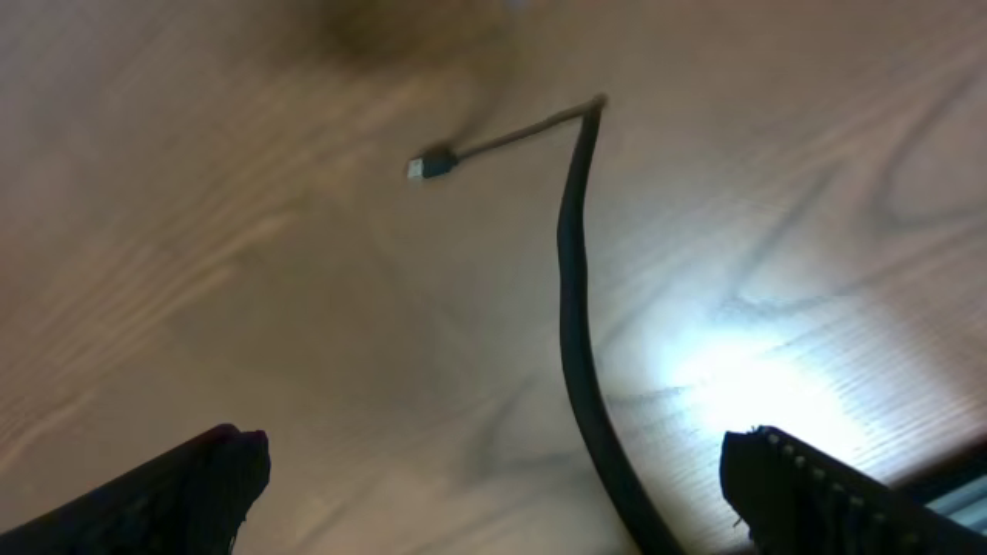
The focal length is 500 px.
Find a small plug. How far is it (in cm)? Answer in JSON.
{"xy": [434, 164], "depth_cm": 31.6}
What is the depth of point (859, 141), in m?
0.28
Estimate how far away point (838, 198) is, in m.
0.29
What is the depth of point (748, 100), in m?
0.29
